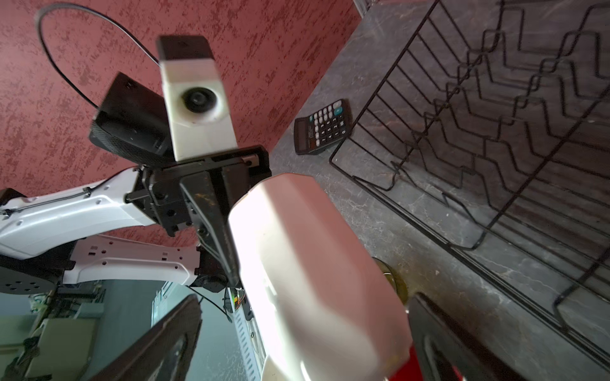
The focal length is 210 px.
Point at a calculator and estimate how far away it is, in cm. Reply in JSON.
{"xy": [322, 129], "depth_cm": 54.0}
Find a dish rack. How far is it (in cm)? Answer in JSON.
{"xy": [477, 144], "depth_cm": 32.3}
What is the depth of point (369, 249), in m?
0.379
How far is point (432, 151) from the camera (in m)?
0.362
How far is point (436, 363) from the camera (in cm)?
7.7
